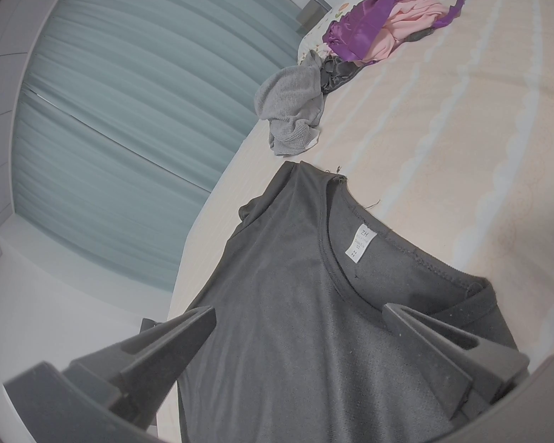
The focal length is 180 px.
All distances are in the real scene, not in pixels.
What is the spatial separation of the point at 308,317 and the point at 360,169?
16.8cm

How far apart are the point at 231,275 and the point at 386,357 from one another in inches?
11.31

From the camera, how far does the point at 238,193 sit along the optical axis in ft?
1.915

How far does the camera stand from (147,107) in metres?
1.124

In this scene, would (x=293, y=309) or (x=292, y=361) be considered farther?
(x=293, y=309)

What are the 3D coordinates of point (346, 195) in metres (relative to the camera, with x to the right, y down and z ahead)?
(0.075, -0.028, 0.189)

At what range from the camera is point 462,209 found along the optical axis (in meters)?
0.091

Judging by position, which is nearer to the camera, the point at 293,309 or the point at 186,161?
the point at 293,309

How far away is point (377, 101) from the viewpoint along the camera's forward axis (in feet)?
0.694

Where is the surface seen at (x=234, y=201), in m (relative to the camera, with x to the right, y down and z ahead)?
(-0.140, -0.065, 0.593)

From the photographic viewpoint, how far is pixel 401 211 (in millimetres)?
134

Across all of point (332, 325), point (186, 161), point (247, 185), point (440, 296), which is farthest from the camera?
point (186, 161)

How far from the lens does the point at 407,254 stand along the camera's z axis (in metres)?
0.115

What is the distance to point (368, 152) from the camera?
0.192 meters

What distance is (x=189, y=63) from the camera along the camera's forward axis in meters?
1.020

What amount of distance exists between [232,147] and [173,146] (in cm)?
49.3

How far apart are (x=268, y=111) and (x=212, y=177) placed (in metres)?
1.359

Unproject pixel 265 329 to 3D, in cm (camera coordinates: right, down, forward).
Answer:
(-1.6, 13.3, 20.8)

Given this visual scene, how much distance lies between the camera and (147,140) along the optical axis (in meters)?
1.263

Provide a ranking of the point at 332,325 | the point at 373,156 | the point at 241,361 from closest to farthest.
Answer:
the point at 332,325
the point at 373,156
the point at 241,361

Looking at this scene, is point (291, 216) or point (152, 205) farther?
point (152, 205)

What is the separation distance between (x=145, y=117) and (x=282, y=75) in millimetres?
1422

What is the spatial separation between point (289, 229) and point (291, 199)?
5.0 centimetres
